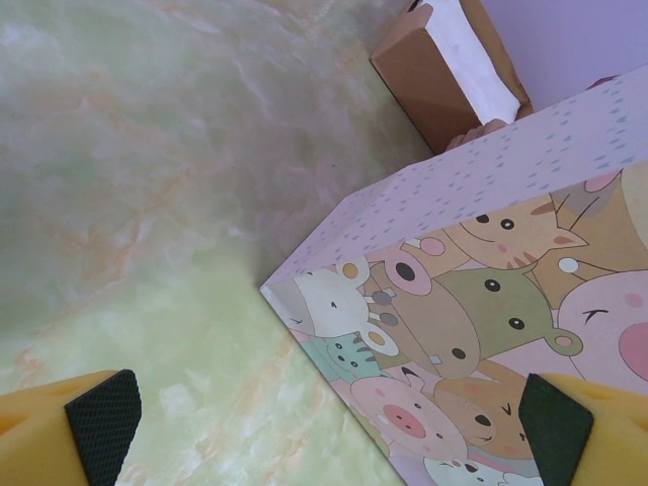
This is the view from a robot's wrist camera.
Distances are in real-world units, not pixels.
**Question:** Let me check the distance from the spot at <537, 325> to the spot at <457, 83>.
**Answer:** 27.4 centimeters

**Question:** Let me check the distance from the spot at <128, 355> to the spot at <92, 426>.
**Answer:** 9.5 centimeters

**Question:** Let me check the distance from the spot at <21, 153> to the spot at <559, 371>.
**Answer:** 22.0 centimeters

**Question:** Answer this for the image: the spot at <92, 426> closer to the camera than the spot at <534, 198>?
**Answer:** Yes

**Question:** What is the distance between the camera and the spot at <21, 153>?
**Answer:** 15.6 centimeters

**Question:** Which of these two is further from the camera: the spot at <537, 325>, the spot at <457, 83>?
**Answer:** The spot at <457, 83>

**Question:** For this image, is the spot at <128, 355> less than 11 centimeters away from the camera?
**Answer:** No

